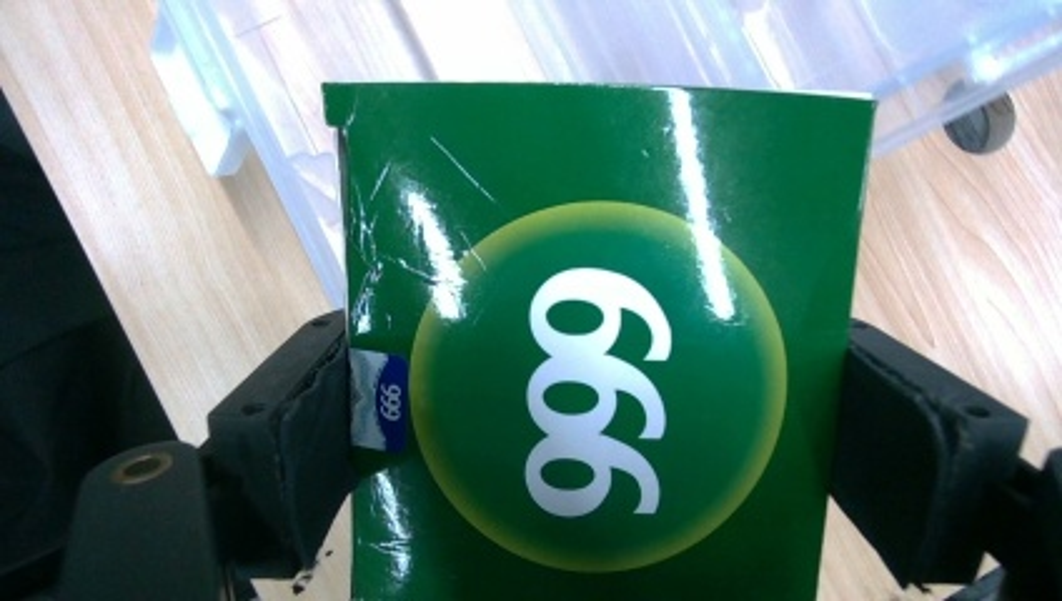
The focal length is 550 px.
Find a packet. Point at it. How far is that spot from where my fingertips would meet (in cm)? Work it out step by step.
Where the fingertips would meet: pixel (573, 332), depth ≈ 11.2 cm
Packet: pixel (602, 231), depth ≈ 7.6 cm
Ahead = object depth - fingertip depth = 7.6 - 11.2 = -3.6 cm
Right of the fingertips ≈ 0.1 cm
Down from the fingertips ≈ -1.6 cm
Straight-line distance = √(ahead² + right² + down²) = √((-3.6)² + 0.1² + (-1.6)²) = 3.9 cm
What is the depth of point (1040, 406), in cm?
33.5
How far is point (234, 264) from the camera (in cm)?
29.9
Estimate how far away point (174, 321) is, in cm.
29.5
